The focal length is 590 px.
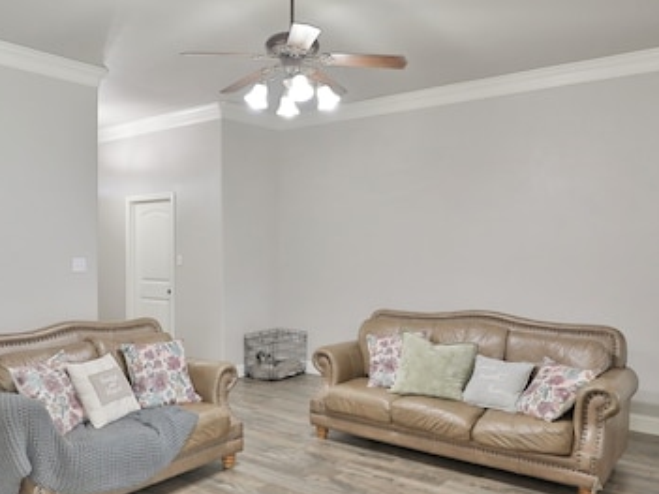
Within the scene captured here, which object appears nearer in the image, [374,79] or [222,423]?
[222,423]

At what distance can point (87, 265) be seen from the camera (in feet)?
15.8

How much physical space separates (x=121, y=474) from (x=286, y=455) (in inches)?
51.6

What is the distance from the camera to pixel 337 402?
422 centimetres

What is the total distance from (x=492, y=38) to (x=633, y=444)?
121 inches

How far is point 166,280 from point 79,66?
8.94 feet

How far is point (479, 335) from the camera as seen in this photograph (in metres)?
4.41

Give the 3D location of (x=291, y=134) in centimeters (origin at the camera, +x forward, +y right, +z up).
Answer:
(667, -44, 127)

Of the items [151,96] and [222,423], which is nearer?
[222,423]

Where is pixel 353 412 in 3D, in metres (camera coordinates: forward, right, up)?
(4.14, 0.16, -1.15)

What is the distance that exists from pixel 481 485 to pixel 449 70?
3.22 metres

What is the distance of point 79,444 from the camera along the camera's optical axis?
113 inches

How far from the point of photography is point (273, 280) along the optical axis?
266 inches

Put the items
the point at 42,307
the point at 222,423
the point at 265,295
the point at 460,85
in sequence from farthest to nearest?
the point at 265,295
the point at 460,85
the point at 42,307
the point at 222,423

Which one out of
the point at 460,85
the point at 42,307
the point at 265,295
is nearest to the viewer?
the point at 42,307

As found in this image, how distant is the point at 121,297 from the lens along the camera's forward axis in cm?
716

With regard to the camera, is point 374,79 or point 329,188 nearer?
point 374,79

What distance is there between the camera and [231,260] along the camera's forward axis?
20.3 feet

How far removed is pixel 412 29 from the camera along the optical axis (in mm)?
4049

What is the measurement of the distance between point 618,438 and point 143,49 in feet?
13.5

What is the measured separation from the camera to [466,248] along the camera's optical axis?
549 cm

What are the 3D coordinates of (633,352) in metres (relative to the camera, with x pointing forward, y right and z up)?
(4.71, 2.32, -0.81)

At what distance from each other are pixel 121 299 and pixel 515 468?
518 centimetres
